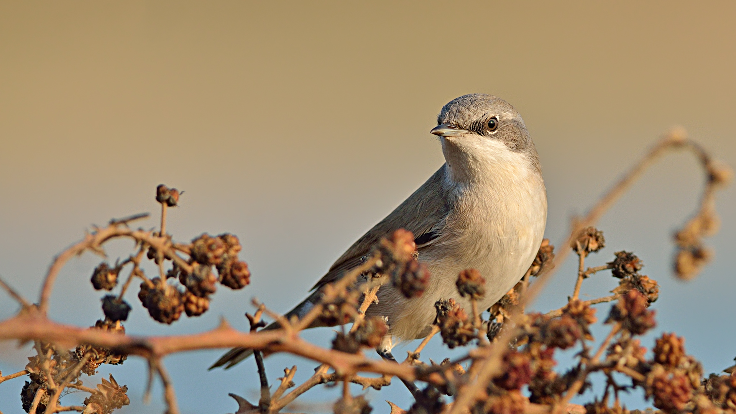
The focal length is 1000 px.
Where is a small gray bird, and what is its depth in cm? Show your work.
Pixel: (457, 220)
Opposite edges: (212, 367), (528, 132)
Size in the image = sqrt((528 - 212)^2 + (367 - 132)^2) = 394 px
True size: about 10.7 cm
Depth = focal length * true size / size in the image = 1000 * 10.7 / 394 = 27.2 cm
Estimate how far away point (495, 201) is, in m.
0.267
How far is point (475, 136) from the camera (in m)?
0.275
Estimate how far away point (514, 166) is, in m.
0.276
